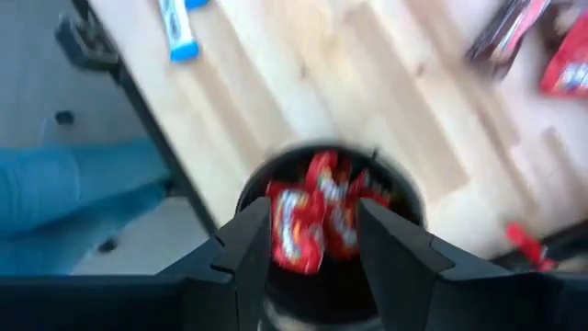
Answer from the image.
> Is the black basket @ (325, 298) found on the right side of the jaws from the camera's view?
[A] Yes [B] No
A
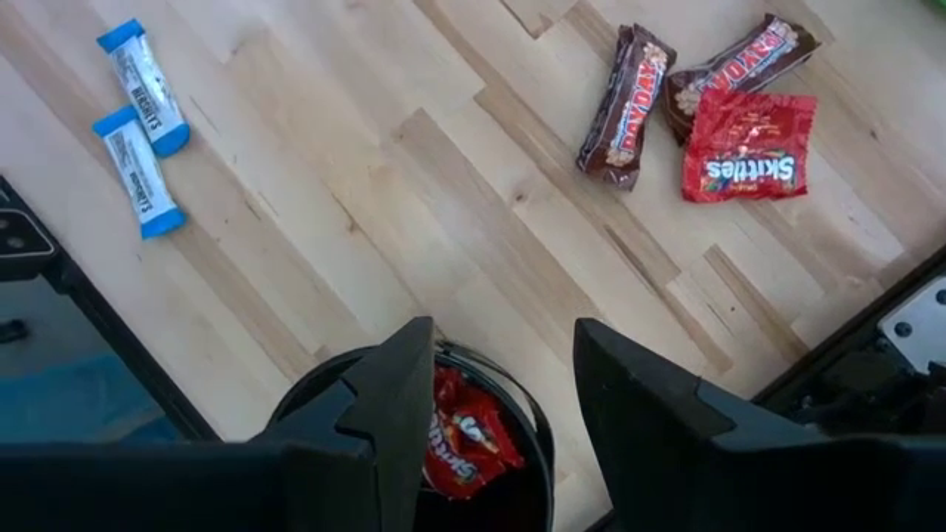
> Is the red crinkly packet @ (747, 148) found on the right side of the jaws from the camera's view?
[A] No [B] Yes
B
